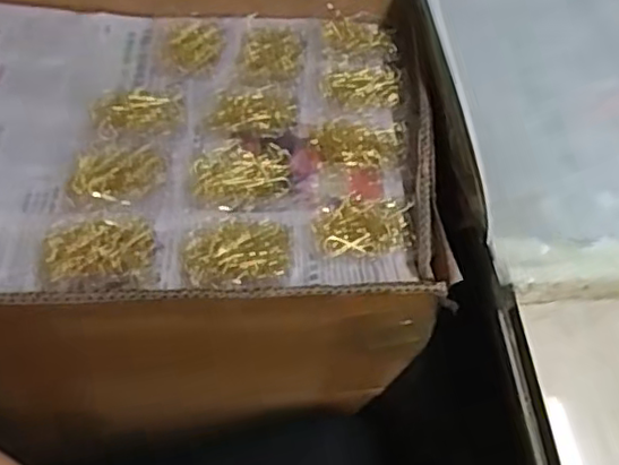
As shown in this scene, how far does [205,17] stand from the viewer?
63.4 cm

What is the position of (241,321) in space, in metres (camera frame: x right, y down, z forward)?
(-0.042, 0.058, 0.461)

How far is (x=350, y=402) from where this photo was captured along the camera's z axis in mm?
565

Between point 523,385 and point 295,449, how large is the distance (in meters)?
0.288

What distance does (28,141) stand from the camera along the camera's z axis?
0.537 meters

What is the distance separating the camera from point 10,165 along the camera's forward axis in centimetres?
52.3

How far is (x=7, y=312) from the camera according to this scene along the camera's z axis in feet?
1.434

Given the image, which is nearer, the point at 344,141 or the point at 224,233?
the point at 224,233

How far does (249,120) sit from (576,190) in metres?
0.245

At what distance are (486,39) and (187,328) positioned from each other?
0.325m

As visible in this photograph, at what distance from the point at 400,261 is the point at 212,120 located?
18.3cm

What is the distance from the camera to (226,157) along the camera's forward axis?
0.516m

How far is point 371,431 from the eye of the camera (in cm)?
62.7

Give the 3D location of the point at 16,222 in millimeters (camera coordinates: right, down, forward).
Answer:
(-194, -7, 488)

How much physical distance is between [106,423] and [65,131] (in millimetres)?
223

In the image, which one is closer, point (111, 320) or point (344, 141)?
point (111, 320)

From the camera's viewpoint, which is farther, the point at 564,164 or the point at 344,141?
the point at 344,141

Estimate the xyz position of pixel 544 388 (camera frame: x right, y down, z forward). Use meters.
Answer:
(0.133, 0.088, 0.388)

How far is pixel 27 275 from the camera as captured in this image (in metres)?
0.457

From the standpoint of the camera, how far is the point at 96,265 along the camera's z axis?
18.03 inches

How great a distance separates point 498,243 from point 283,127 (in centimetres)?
19.2
